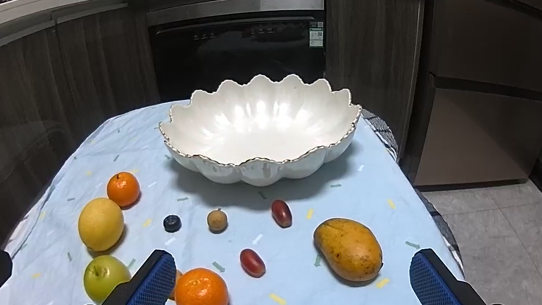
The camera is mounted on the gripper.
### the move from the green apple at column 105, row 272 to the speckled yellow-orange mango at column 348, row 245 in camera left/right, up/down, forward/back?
right: 20.7 cm; up: 2.4 cm; forward: 4.0 cm

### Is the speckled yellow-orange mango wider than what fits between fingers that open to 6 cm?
no

